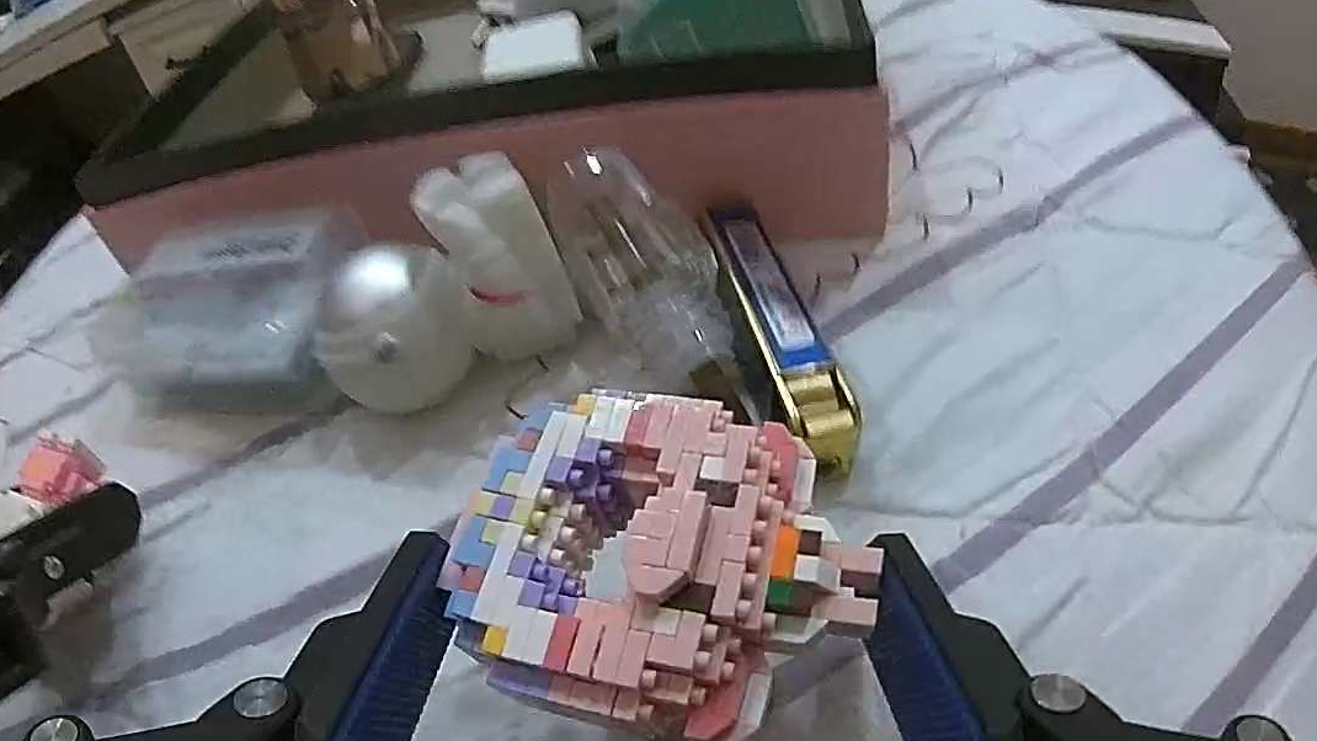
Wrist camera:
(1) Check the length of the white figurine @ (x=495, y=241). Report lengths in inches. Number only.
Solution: 2.0
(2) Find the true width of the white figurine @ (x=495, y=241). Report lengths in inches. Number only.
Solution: 0.9
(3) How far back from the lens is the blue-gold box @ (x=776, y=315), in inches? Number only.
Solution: 6.7
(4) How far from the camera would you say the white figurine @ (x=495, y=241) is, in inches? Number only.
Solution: 6.6
